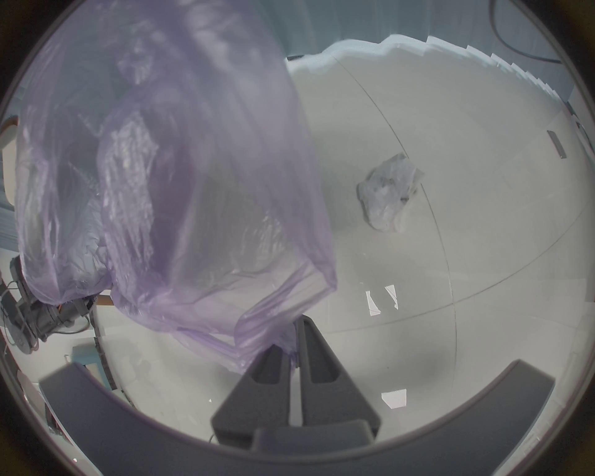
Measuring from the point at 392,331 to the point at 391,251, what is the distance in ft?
0.465

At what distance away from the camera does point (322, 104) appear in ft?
1.087

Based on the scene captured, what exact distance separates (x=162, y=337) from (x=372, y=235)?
76.5 cm

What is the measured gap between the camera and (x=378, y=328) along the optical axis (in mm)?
240

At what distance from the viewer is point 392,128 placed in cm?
27.0

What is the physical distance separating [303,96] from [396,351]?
0.631 metres

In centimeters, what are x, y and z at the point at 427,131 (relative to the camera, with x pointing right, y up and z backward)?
(28.3, 23.3, -24.4)

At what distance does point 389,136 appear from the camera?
0.272 meters

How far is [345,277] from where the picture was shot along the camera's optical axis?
0.272m

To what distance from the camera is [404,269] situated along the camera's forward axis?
0.789 ft

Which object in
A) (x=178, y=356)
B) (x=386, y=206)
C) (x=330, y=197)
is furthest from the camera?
(x=178, y=356)

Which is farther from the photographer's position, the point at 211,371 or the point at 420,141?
the point at 211,371

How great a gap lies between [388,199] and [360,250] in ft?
0.322

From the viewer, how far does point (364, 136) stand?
289mm

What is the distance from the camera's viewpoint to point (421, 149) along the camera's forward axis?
9.73 inches

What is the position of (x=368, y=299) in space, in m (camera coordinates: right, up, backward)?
(0.126, -0.104, -0.253)

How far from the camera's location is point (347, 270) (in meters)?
0.273

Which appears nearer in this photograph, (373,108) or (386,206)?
(386,206)

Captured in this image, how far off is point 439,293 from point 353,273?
164 millimetres

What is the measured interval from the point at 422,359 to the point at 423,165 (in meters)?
0.368

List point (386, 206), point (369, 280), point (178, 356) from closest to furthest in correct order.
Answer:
point (386, 206)
point (369, 280)
point (178, 356)

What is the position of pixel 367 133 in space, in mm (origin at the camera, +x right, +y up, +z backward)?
(151, 228, -288)
